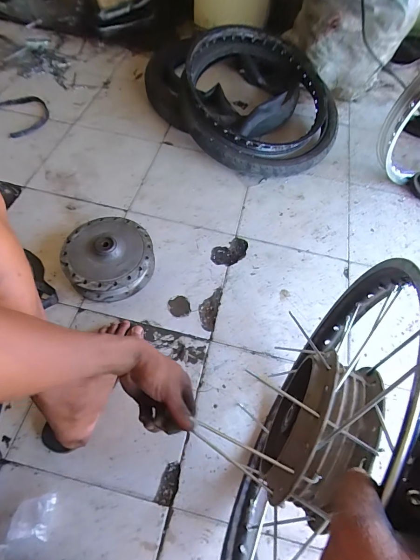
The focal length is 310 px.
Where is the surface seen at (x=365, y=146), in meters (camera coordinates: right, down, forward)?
(0.534, -0.457, 1.058)

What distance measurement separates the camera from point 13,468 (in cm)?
53.3

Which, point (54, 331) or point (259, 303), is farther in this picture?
point (259, 303)

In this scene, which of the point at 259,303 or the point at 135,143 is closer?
the point at 259,303

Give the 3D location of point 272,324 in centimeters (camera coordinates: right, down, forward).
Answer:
(14.1, 10.1, 69.8)

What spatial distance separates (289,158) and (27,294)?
0.845 meters

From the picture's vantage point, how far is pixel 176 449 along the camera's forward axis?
22.15 inches

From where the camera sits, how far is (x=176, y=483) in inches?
21.22

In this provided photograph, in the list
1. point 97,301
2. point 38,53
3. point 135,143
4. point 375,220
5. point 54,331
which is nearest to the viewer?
point 54,331

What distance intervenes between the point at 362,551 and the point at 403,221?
0.932 meters

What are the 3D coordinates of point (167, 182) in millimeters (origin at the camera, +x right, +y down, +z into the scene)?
(-123, -280, 892)

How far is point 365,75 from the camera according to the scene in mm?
1108

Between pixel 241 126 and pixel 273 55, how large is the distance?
319mm

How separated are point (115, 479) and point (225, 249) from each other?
537 mm

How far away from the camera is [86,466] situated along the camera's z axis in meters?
0.543

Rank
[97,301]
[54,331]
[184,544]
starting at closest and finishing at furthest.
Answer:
[54,331] → [184,544] → [97,301]

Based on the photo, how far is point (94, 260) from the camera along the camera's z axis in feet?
2.171

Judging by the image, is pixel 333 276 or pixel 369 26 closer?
pixel 333 276

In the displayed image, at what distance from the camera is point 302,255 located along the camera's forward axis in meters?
0.802

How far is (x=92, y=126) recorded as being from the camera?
98.6cm

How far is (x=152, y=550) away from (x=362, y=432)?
0.411 m

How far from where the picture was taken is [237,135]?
0.878m

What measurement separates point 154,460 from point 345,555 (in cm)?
47.4
